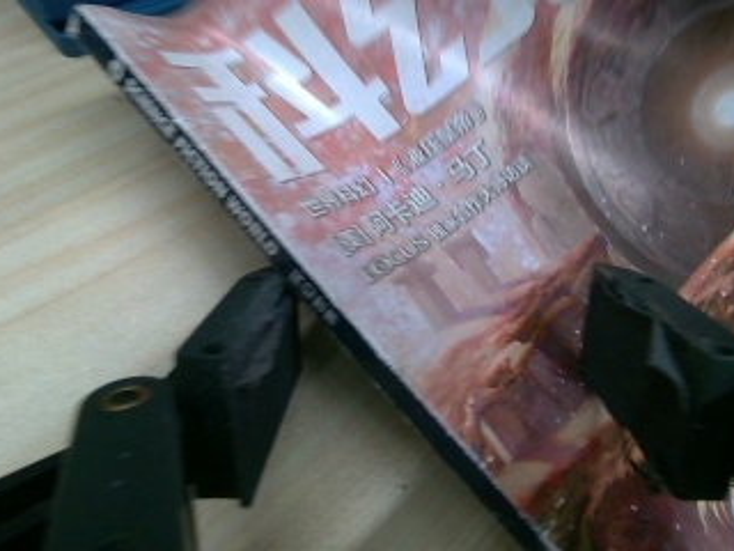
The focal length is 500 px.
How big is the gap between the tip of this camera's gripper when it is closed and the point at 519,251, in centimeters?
2.4

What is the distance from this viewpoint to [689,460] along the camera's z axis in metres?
0.062

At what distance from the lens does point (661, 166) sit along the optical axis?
13.7 centimetres

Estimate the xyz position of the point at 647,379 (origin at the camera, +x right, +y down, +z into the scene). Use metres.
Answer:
(0.040, 0.015, 0.068)

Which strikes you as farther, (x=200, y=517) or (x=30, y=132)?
(x=30, y=132)

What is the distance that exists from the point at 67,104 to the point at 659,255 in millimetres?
154

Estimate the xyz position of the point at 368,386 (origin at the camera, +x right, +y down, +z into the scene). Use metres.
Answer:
(0.000, 0.023, 0.105)

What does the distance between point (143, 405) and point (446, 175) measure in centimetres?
8.0

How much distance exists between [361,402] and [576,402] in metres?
0.043

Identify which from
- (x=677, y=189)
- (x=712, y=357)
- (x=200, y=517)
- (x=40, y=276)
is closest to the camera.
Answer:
(x=712, y=357)

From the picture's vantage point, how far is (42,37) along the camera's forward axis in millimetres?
138

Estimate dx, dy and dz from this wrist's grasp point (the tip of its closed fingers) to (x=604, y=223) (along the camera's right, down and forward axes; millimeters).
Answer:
(40, -20, 4)

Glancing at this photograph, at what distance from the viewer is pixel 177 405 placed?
0.220 ft

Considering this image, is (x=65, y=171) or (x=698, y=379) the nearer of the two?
(x=698, y=379)

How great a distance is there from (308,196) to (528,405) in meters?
0.066

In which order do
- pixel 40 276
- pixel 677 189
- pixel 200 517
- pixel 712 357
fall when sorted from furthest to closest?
pixel 677 189
pixel 40 276
pixel 200 517
pixel 712 357

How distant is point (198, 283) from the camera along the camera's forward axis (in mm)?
111

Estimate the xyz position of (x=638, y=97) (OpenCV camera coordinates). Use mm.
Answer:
(80, -52, 140)

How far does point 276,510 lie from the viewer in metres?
0.093

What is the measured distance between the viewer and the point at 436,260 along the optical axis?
0.373ft

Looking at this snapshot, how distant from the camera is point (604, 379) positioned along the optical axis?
8.6 centimetres

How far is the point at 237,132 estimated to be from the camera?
0.375 ft

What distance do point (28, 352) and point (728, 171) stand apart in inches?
7.12

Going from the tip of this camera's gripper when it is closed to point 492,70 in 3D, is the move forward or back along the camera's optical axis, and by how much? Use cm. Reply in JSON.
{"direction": "forward", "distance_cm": 2.7}

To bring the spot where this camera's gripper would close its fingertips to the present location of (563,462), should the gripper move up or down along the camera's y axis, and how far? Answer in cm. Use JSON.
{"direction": "down", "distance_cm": 3.0}

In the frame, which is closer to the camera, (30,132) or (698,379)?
(698,379)

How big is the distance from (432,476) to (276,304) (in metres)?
0.047
